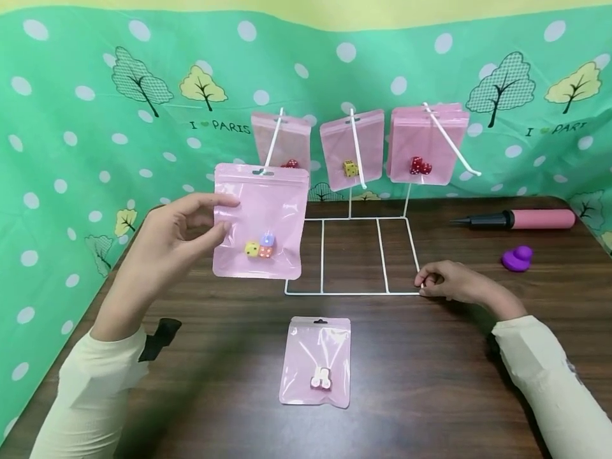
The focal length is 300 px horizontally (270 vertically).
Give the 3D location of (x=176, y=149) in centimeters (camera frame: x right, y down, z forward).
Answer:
(-27.1, -18.6, 63.6)

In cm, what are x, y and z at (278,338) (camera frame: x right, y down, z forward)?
(-4.5, 20.1, 49.5)

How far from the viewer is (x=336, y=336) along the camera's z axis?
19.23 inches

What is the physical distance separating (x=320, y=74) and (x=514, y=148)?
386 millimetres

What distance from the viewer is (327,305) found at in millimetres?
535

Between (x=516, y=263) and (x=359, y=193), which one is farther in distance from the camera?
(x=359, y=193)

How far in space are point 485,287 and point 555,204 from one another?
1.363 feet

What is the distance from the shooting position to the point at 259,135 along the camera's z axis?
49.3 cm

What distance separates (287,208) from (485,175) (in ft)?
1.498

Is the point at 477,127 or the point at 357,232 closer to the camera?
the point at 477,127

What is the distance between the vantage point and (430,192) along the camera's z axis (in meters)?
0.667

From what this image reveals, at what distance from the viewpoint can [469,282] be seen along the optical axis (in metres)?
0.427

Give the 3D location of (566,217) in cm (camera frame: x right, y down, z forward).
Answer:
(51.4, -2.7, 56.3)

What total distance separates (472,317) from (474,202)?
31.9 centimetres

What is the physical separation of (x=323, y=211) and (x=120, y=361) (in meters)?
0.510

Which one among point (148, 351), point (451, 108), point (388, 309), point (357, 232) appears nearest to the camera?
point (148, 351)

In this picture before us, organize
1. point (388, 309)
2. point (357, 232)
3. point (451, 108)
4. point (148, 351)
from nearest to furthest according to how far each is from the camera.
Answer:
point (148, 351)
point (451, 108)
point (388, 309)
point (357, 232)

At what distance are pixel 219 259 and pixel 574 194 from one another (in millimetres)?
752

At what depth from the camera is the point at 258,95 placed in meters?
0.504

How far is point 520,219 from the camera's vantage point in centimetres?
57.9

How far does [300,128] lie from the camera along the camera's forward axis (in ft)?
1.499

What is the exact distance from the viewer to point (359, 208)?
704mm

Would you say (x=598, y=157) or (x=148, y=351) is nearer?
(x=148, y=351)
